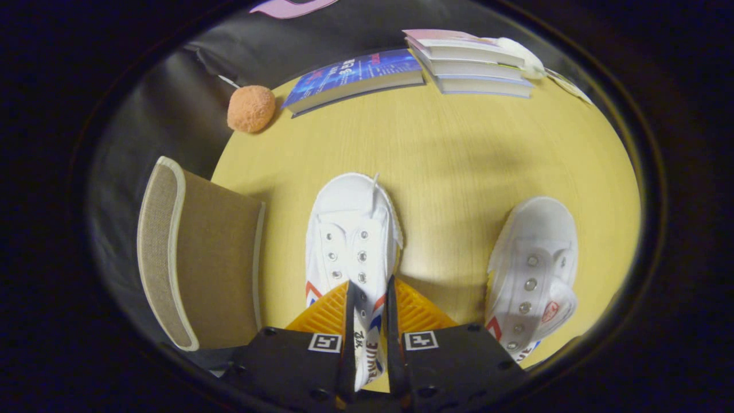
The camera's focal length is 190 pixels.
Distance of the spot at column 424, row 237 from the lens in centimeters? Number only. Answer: 15.4
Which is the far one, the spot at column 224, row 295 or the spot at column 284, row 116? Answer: spot at column 284, row 116
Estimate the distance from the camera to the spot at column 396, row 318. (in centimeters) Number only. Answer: 8.8
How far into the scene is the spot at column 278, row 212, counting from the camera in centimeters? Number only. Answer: 22.2
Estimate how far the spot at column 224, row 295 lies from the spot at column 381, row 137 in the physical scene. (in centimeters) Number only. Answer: 30.3
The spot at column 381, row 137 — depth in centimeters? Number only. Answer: 18.7
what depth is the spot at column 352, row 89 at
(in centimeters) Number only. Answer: 21.2
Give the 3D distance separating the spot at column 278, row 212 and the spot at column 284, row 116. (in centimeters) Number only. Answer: 20.5
